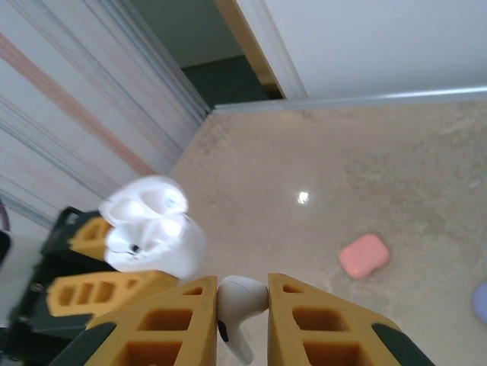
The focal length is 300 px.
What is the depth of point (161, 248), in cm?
13.1
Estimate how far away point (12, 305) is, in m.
0.17
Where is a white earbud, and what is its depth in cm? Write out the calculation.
Position in the image: (242, 296)
Edge pixels: (228, 347), (248, 278)
Apparent size = √((248 - 228)² + (347 - 278)²) = 72 px
Actual size ≈ 2.3 cm
Distance from the camera = focal length × actual size / apparent size = 300 × 2.3 / 72 = 9.6 cm
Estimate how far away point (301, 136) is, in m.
0.61
